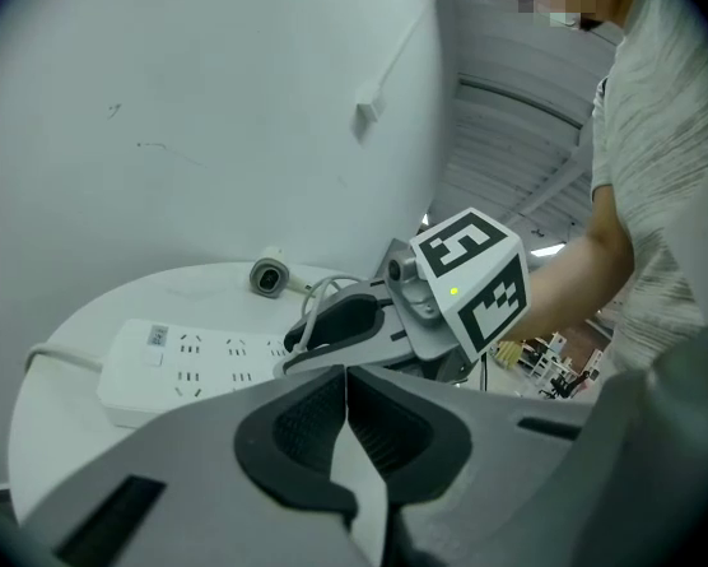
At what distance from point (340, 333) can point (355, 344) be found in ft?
0.174

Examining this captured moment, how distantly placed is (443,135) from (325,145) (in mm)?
1697

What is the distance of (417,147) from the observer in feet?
3.354

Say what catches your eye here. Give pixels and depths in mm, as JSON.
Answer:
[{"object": "strip", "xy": [189, 362], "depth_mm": 117}]

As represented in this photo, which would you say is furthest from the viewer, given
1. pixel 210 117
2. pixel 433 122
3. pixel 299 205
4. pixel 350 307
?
pixel 433 122

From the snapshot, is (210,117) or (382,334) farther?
(210,117)

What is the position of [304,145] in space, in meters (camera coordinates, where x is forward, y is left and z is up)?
(0.408, 0.121, 0.346)

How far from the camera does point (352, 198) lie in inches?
28.45

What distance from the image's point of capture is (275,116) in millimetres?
302

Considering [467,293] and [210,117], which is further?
[210,117]

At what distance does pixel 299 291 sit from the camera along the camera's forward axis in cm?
42.1

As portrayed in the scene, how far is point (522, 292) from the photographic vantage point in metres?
0.109

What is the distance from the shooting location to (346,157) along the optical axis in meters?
0.565

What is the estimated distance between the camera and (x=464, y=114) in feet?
5.082

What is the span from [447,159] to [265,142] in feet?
8.716

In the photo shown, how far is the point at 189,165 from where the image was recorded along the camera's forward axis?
0.224 metres

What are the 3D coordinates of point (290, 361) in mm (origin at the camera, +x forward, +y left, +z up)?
(147, 51, -64)

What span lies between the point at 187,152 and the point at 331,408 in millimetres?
399
